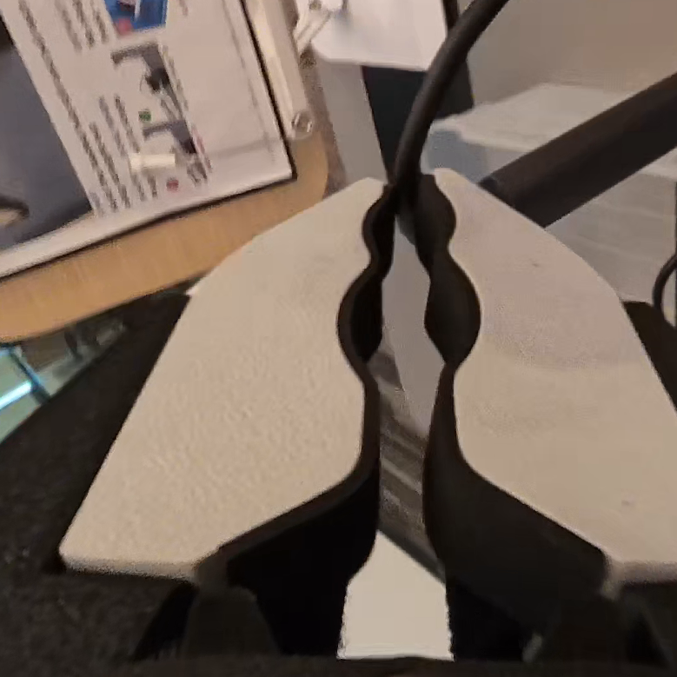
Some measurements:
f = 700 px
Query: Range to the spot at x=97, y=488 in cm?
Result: It's about 7.5 centimeters away.
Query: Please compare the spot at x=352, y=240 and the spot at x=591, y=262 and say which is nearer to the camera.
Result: The spot at x=352, y=240 is nearer the lens.
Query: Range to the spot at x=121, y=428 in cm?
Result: Its depth is about 8.1 centimeters.
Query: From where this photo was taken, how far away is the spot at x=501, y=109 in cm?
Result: The depth is 37.5 centimeters.
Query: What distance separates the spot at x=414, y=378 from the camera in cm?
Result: It's about 77.1 centimeters away.
